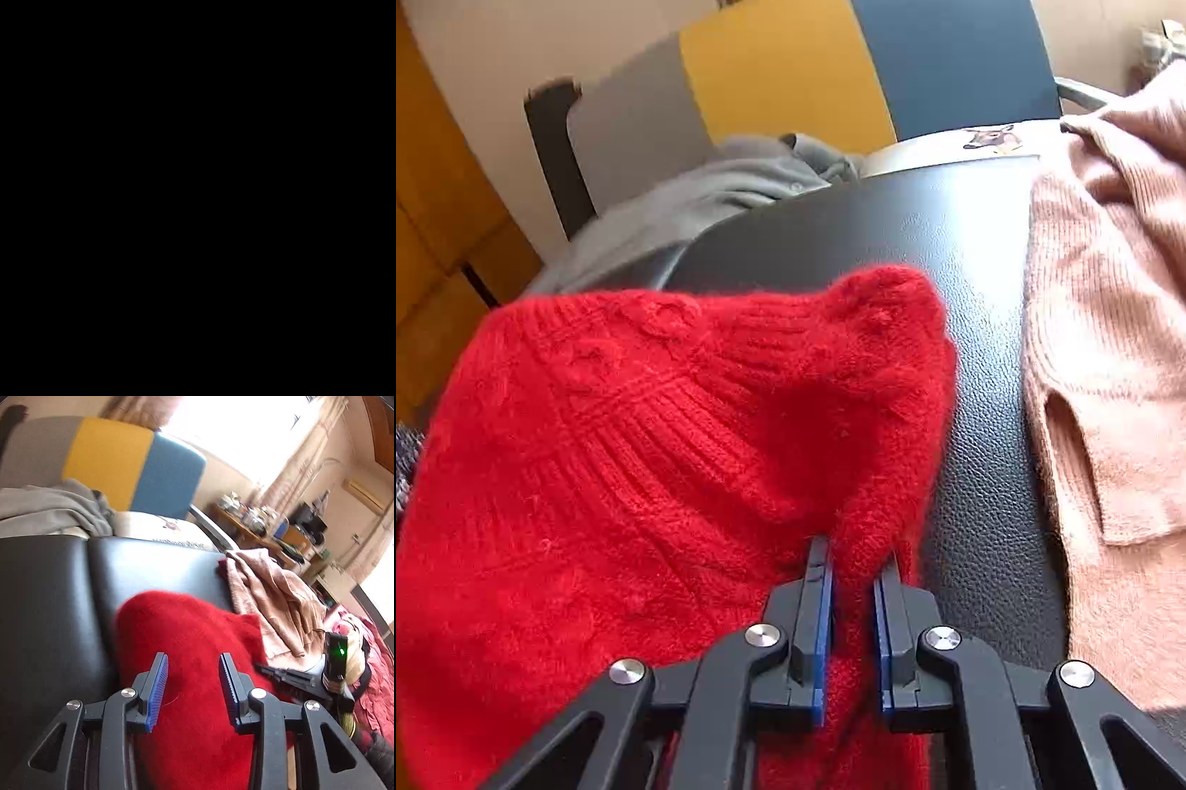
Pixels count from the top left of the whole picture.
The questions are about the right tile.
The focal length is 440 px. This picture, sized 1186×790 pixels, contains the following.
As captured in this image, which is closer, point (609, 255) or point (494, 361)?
point (494, 361)

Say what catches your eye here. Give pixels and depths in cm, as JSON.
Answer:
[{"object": "red sweater", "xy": [651, 451], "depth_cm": 14.0}]

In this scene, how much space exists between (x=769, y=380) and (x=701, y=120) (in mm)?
951

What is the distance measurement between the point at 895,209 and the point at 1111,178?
17.6 centimetres

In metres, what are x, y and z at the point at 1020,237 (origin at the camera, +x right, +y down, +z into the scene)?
(0.136, -0.100, 0.231)

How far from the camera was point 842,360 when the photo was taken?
0.410 feet

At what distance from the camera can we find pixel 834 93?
749 millimetres

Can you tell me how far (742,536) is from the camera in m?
0.126

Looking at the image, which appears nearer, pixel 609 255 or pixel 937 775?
pixel 937 775

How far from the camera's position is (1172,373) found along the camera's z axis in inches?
4.62

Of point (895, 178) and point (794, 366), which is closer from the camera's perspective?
point (794, 366)

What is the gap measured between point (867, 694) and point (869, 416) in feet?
0.239

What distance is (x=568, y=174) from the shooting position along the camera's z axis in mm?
1007

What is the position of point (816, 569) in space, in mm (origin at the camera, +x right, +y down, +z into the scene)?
(6, 42, 99)

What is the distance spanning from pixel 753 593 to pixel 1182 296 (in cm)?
20.7

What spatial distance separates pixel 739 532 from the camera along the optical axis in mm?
126

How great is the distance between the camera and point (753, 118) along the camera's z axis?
81.0 centimetres

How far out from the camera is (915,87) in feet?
2.315
